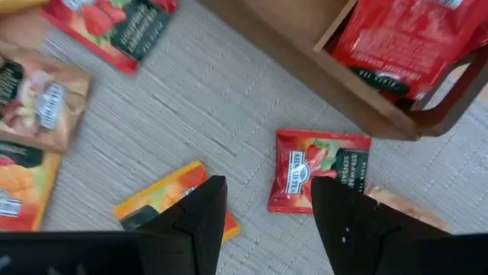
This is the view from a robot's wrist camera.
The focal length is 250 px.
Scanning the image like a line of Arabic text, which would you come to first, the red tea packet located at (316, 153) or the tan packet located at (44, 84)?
the red tea packet
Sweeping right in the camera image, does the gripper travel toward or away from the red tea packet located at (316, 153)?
toward
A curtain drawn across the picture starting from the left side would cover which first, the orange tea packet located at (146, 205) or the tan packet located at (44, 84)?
the tan packet
